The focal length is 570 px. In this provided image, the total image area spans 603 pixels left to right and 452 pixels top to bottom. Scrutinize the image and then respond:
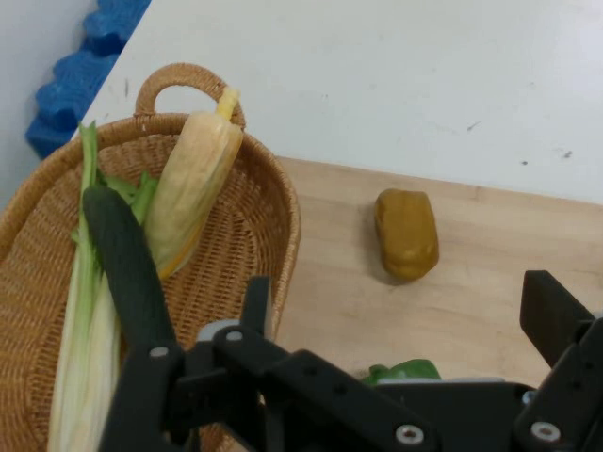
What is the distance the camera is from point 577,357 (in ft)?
0.385

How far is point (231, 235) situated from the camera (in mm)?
558

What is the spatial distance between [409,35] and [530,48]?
0.148 metres

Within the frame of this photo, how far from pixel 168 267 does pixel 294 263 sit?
4.75 inches

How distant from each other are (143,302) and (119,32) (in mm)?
544

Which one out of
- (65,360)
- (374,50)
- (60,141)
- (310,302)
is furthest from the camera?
(60,141)

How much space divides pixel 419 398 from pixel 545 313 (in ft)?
0.233

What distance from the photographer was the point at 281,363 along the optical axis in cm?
11.8

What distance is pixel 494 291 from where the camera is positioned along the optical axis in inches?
20.46

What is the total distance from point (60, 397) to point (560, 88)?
60.9 centimetres

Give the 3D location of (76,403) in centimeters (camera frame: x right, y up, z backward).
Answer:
(-17.5, -13.8, -44.6)

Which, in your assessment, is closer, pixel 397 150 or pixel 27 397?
pixel 27 397

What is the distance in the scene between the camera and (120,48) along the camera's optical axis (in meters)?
0.850

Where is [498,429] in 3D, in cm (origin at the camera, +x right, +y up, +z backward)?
(3.5, -3.7, -10.4)

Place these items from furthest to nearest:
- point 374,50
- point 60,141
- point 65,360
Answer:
1. point 60,141
2. point 374,50
3. point 65,360

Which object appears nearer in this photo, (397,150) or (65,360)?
(65,360)

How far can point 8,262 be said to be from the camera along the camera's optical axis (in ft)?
1.705

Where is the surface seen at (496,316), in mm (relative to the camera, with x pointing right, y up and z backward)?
(171, -81, -507)

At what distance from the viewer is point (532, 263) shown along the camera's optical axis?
532 mm

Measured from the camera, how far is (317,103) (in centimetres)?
67.8

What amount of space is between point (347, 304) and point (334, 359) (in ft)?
0.172

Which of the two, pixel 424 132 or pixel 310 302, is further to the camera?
pixel 424 132

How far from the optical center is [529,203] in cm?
56.5
